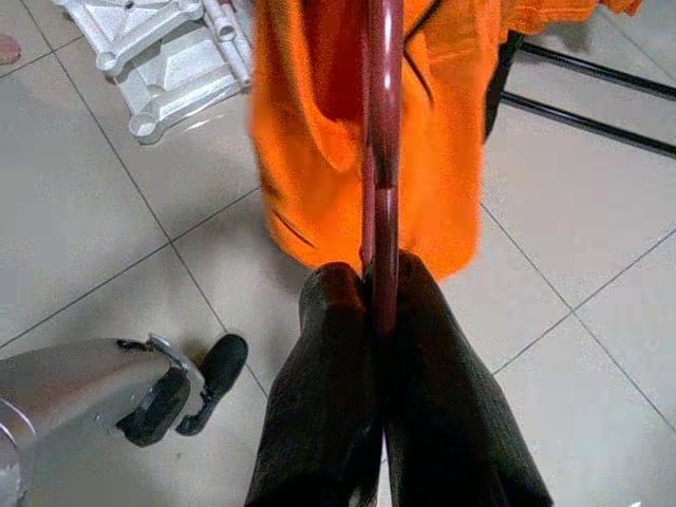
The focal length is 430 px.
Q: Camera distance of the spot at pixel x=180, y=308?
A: The camera is 79.7 centimetres from the spot at pixel x=180, y=308.
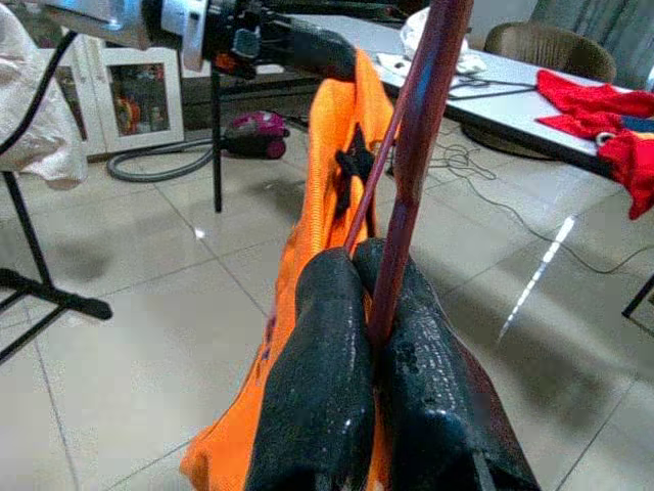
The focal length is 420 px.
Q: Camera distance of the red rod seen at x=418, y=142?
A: The camera is 5.8 centimetres from the red rod seen at x=418, y=142.
